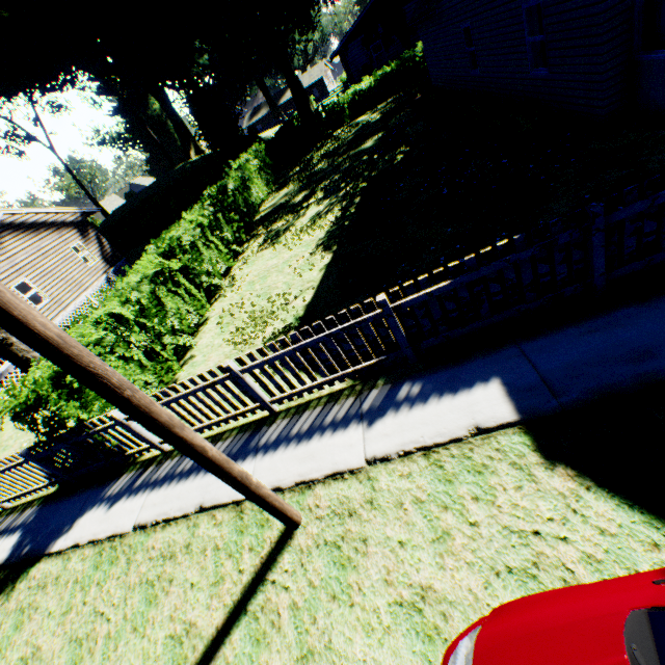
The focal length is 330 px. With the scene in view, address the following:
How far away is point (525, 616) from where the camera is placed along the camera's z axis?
1842 mm

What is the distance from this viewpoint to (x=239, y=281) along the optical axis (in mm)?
11672

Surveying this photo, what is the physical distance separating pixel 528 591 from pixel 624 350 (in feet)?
8.59

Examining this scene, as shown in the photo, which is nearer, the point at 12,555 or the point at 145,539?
the point at 145,539

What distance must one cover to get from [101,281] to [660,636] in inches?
1094

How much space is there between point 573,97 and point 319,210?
820 centimetres

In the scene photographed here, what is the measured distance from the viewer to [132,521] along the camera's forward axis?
210 inches

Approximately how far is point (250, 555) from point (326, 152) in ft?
75.1

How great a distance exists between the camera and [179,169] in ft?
142

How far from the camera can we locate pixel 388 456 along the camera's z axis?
4.00 meters

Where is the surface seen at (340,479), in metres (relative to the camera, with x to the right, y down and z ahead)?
(0.10, 1.80, 4.08)

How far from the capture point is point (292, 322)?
7.64m

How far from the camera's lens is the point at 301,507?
4.05 metres

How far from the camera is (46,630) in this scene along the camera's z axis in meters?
4.59

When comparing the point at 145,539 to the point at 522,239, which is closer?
the point at 522,239

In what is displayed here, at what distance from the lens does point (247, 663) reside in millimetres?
3152

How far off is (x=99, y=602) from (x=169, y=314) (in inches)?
238

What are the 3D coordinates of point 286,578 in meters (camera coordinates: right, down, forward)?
(-0.49, 2.62, 3.54)

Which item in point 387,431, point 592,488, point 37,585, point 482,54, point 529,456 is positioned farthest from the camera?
point 482,54

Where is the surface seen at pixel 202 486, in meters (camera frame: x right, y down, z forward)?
(-2.02, 2.39, 5.14)

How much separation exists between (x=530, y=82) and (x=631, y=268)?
27.9 ft

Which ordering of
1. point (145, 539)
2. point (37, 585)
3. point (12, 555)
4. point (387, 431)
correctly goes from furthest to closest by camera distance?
point (12, 555), point (37, 585), point (145, 539), point (387, 431)

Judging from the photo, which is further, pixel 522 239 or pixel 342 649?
pixel 522 239
